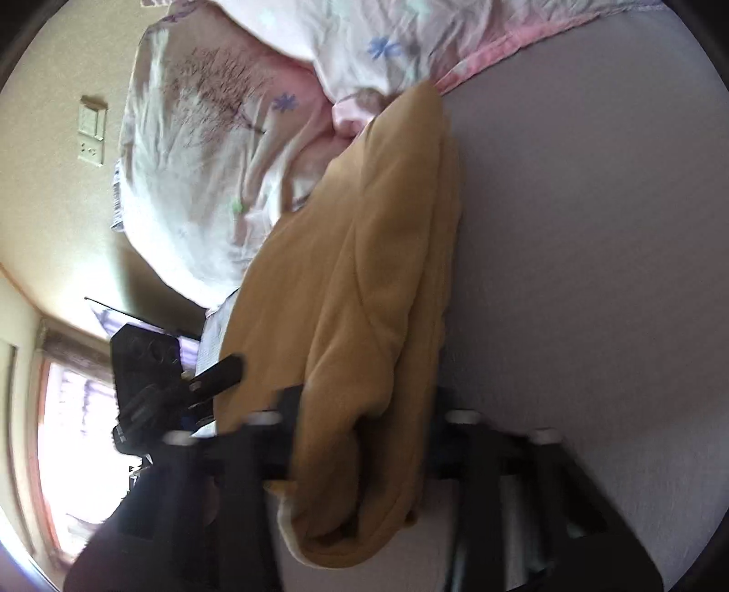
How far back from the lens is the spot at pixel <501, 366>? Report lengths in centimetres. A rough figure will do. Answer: roughly 12 centimetres
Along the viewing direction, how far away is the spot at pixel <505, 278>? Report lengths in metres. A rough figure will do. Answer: roughly 0.14 metres
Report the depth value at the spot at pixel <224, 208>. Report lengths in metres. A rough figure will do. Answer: roughly 0.33 metres
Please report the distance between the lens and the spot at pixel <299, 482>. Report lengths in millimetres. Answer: roughly 60 millimetres
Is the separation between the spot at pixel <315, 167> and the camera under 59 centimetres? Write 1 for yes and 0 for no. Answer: 1
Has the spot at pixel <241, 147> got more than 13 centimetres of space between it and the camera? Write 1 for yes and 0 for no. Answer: 1
